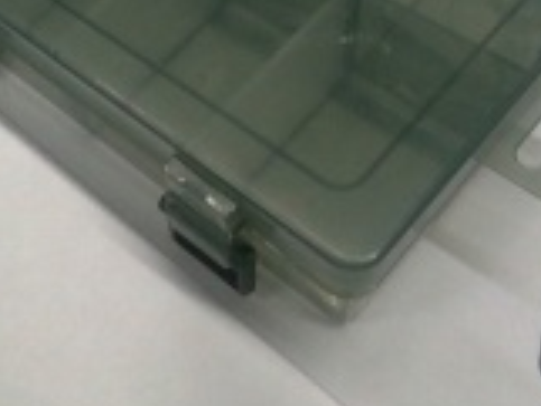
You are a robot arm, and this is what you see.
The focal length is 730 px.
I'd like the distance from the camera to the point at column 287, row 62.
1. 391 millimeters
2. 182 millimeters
2

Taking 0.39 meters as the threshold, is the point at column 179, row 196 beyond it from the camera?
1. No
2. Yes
1

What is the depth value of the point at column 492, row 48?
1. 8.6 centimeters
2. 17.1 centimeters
2

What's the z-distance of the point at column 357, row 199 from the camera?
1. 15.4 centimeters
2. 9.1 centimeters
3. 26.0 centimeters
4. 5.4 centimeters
1

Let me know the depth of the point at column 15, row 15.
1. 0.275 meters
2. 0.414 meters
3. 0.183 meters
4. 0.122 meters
3

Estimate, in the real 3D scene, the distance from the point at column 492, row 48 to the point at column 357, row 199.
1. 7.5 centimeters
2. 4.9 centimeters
2

